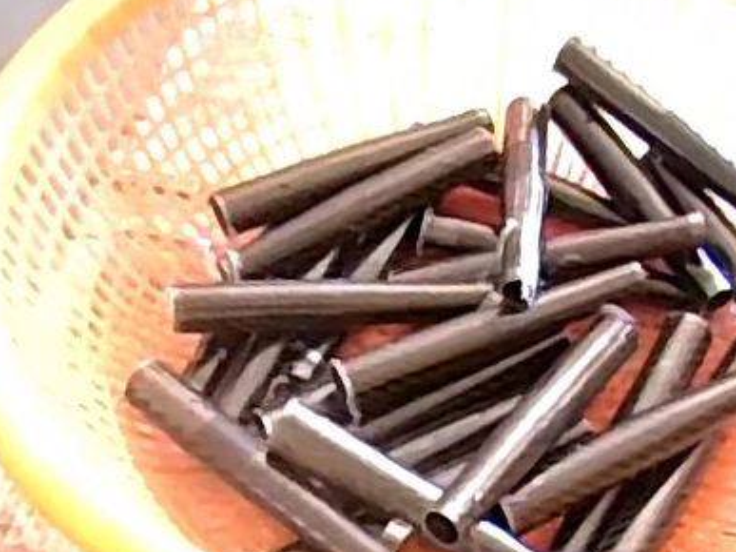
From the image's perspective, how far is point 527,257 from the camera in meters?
0.505

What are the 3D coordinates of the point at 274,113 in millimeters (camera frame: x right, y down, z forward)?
(-48, -83, 614)

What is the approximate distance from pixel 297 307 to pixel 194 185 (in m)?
0.099

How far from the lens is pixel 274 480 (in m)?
0.455

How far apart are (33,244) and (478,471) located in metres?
0.205

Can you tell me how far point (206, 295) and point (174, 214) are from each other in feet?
0.246

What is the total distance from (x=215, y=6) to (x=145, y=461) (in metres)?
0.225

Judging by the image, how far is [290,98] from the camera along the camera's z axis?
2.018 feet

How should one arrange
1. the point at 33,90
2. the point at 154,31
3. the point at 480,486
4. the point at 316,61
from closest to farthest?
the point at 480,486 → the point at 33,90 → the point at 154,31 → the point at 316,61

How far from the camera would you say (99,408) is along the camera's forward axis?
483mm

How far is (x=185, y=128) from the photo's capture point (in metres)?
0.584

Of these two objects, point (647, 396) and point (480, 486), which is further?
point (647, 396)

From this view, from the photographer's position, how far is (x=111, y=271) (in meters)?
0.542

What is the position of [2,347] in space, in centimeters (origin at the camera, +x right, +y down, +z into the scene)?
(-13.0, 2.6, 42.1)

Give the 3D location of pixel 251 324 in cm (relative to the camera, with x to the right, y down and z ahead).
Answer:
(-5.2, 2.2, 52.7)

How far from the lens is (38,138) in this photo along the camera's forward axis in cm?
50.2

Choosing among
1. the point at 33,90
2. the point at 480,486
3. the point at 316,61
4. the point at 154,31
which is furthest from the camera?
the point at 316,61

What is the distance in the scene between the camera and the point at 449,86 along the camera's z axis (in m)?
0.633

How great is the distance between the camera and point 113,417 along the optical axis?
48.6 centimetres

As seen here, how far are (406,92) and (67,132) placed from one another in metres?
0.191

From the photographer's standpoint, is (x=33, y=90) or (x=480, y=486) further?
(x=33, y=90)

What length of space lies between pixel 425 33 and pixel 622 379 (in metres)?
0.218

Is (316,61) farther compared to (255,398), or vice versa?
(316,61)
